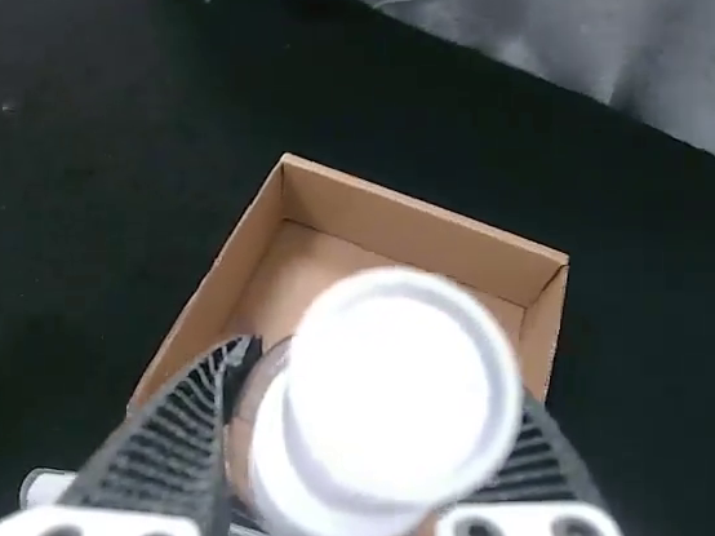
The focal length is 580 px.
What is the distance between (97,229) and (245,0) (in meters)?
0.20

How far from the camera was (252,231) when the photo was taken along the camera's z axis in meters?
0.29

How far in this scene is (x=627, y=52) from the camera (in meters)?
0.37

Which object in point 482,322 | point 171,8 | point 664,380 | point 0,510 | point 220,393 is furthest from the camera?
point 171,8

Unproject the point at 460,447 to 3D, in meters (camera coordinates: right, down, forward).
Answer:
(0.012, 0.022, 0.072)

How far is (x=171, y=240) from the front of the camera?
0.32 meters

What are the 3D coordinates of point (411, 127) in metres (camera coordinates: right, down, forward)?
(0.034, -0.089, 0.369)

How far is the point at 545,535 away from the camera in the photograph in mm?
78

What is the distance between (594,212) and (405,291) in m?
0.30

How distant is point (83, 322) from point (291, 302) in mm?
104

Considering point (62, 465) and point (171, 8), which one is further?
point (171, 8)

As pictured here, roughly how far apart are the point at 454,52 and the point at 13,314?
317mm

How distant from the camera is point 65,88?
1.191 feet

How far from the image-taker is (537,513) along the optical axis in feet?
0.26

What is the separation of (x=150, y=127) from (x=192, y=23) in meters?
0.09

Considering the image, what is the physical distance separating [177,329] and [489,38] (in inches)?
11.26

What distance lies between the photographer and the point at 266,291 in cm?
31.0

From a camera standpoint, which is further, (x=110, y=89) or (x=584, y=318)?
(x=110, y=89)

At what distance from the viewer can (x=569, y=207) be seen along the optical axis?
1.147ft

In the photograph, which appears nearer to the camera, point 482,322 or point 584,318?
point 482,322

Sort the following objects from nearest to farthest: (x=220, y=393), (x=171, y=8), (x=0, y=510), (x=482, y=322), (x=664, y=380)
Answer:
(x=482, y=322), (x=220, y=393), (x=0, y=510), (x=664, y=380), (x=171, y=8)

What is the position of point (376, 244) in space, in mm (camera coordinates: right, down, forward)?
(10, -13, 319)

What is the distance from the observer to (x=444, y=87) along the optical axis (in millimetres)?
388
